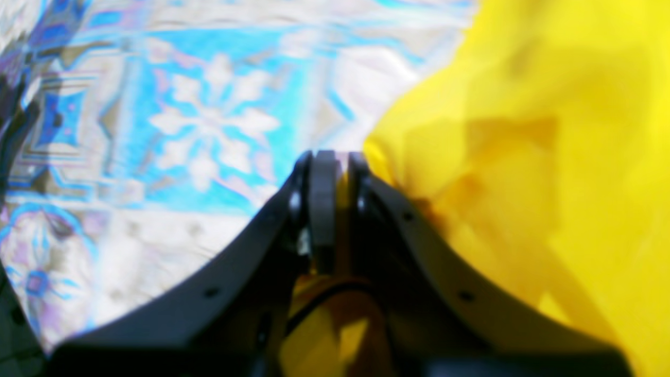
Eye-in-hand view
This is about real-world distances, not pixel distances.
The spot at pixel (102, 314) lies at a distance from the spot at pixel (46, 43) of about 14.2 cm.
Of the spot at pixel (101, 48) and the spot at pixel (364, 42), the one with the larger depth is the spot at pixel (101, 48).
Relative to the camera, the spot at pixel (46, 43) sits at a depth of 15.0 cm.
